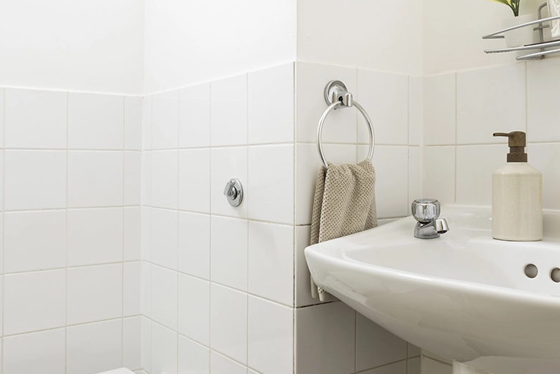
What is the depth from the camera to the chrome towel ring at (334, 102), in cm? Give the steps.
Opposite edges: (327, 83), (327, 167)
Real size across the line of sight: about 17.2 cm
Apparent size = 167 - 83 = 84 px
Focal length: about 550 px
Distance from the camera = focal length * real size / apparent size = 550 * 17.2 / 84 = 112.6 cm
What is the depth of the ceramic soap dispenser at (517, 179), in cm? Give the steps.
Opposite edges: (517, 130), (517, 241)
Real size across the line of sight: about 20.5 cm
Apparent size = 241 - 130 = 111 px
Distance from the camera = focal length * real size / apparent size = 550 * 20.5 / 111 = 101.6 cm
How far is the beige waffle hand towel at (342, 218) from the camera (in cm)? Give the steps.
Opposite edges: (334, 164), (334, 300)
Real size across the line of sight: about 26.9 cm
Apparent size = 300 - 164 = 136 px
Distance from the camera = focal length * real size / apparent size = 550 * 26.9 / 136 = 108.8 cm
